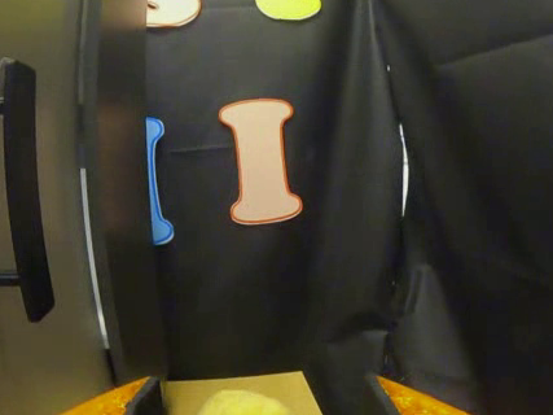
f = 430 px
how far away is the point at [171, 81] from the camera in this shot
In centimetres, please. -> 67.9
Tell me the distance between the camera and the point at [209, 219]. In centimetres, please. -> 71.4
Tell me which of the point at [364, 300] and the point at [508, 52] is more distant from the lens. -> point at [364, 300]
For this image, determine the depth of the point at [407, 397]. In centimetres, please. -> 11.8
Please determine how far apart the point at [209, 219] and the point at [171, 81] are. In centimetres, please. -> 28.4
I'd like the distance from the camera to the point at [486, 135]. In centimetres, please. -> 53.3
Depth of the point at [434, 378] from the viewer? In centimetres, please. -> 68.3
